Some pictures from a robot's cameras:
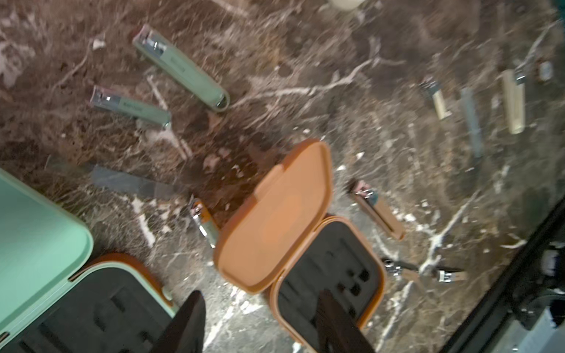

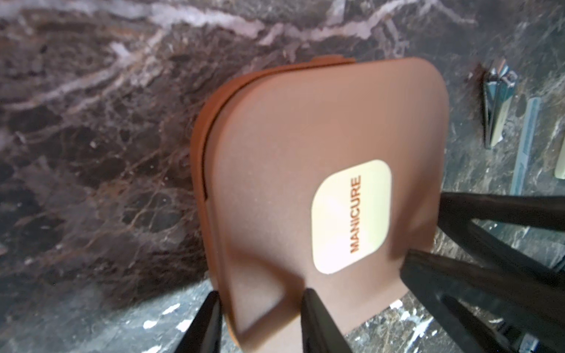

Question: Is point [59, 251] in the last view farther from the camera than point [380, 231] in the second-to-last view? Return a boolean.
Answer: false

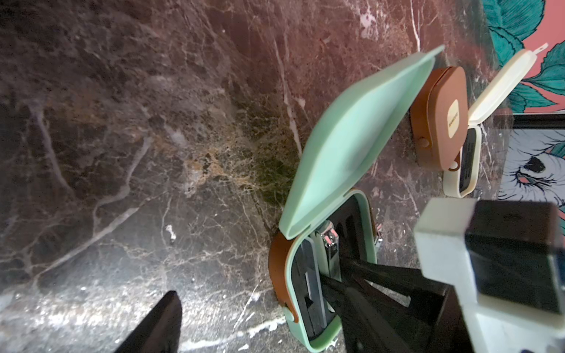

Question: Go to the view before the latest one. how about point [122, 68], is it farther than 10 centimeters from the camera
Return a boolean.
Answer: false

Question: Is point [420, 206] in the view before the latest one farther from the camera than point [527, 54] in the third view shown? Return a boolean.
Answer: false

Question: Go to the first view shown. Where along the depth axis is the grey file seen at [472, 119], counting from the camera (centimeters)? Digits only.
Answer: 36.0

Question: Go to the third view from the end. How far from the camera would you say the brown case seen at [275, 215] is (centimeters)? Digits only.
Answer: 17.6

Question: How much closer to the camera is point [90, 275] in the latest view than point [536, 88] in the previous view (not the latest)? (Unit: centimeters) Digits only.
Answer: 9.7

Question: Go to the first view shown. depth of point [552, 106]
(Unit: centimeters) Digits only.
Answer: 44.0

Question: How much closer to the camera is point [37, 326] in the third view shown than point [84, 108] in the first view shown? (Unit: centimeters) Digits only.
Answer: 7.2

